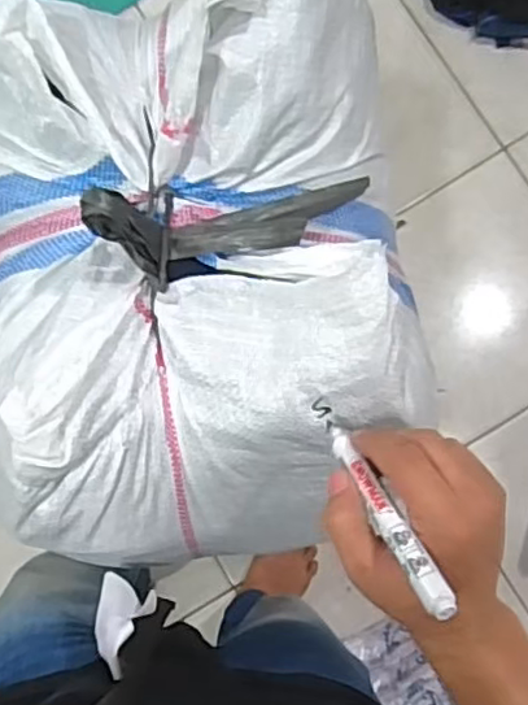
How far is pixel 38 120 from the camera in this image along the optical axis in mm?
521

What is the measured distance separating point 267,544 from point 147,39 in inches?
15.29

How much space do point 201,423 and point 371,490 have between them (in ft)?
0.45

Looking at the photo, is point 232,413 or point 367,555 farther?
point 232,413

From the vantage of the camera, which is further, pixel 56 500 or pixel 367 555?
pixel 56 500

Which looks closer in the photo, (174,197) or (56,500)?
(56,500)

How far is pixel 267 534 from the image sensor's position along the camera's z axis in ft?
1.90

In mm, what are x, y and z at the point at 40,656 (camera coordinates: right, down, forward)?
(-173, 235, 571)

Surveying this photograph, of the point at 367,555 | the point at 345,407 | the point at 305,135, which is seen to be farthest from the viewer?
the point at 305,135

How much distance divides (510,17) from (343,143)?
1.03 meters

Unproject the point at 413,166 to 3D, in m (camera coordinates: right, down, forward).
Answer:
(0.267, -0.332, 1.411)

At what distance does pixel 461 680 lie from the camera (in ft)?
1.32

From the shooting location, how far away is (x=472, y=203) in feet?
4.57

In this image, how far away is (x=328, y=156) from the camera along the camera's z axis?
560 millimetres

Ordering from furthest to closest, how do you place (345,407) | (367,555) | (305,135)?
(305,135) → (345,407) → (367,555)

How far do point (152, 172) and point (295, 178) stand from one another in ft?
0.34

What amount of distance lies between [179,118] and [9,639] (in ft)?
1.41

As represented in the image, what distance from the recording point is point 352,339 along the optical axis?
45.9 centimetres

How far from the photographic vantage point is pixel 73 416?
45.2 cm

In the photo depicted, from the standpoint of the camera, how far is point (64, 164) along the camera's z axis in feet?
1.76

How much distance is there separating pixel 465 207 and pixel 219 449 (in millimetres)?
1019

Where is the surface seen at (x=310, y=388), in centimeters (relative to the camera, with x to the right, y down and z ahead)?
(2.8, 2.3, 47.2)

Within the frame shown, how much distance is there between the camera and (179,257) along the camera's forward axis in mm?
525
